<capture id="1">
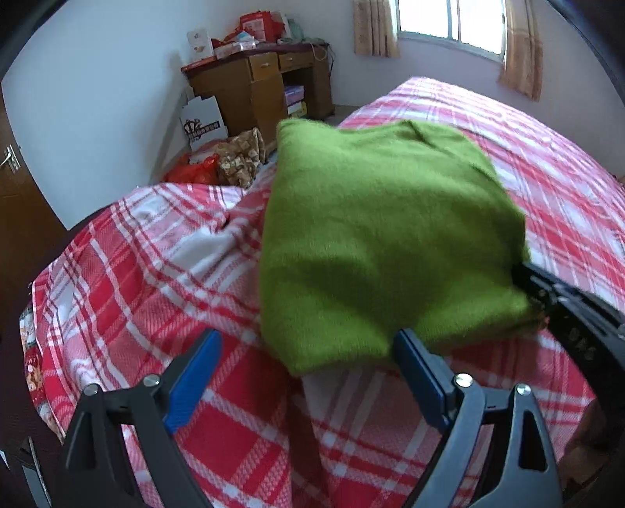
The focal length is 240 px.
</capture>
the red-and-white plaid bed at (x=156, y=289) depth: 145 mm
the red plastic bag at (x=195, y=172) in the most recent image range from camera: 1216 mm
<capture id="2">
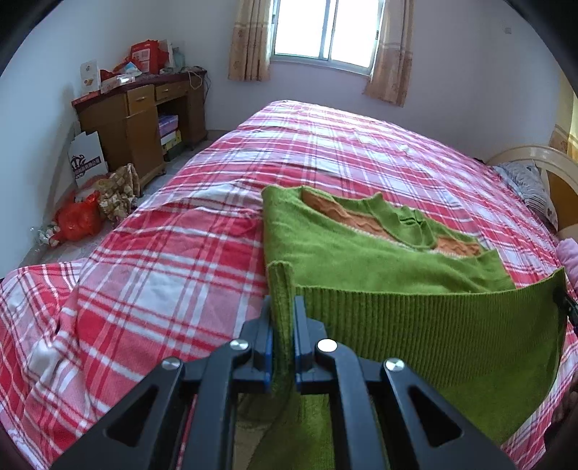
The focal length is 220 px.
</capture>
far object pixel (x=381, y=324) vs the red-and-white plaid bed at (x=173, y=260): the red-and-white plaid bed at (x=173, y=260)
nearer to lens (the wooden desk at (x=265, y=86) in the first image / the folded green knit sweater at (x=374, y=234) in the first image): the folded green knit sweater
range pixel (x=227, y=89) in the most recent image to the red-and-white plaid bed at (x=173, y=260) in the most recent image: 2170 mm
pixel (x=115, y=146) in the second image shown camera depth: 1039 mm
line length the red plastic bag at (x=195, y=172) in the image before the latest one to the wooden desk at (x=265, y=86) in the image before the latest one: 689 mm
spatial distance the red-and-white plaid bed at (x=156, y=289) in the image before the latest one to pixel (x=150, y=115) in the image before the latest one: 1574 mm
